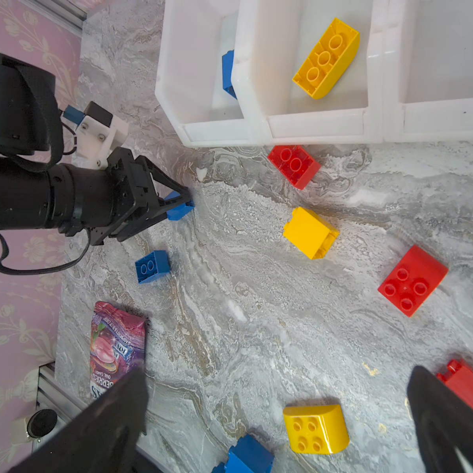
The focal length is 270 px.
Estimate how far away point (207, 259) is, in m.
0.355
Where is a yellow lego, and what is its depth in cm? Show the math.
Location: (329, 60)
Edge pixels: (313, 49), (344, 71)
Apparent size = √((344 - 313)² + (71 - 49)²) = 38 px
Actual size ≈ 3.9 cm
Distance = focal length · actual size / apparent size = 270 · 3.9 / 38 = 27.7 cm
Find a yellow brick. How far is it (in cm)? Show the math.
Location: (308, 232)
Edge pixels: (298, 247), (320, 218)
Apparent size = √((320 - 298)² + (247 - 218)²) = 36 px
Actual size ≈ 3.3 cm
Distance = focal length · actual size / apparent size = 270 · 3.3 / 36 = 24.8 cm
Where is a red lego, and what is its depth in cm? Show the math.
Location: (418, 273)
Edge pixels: (393, 304), (432, 257)
Apparent size = √((432 - 393)² + (304 - 257)²) = 61 px
Actual size ≈ 4.8 cm
Distance = focal length · actual size / apparent size = 270 · 4.8 / 61 = 21.2 cm
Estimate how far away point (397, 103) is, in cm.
19.8
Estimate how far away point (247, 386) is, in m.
0.314
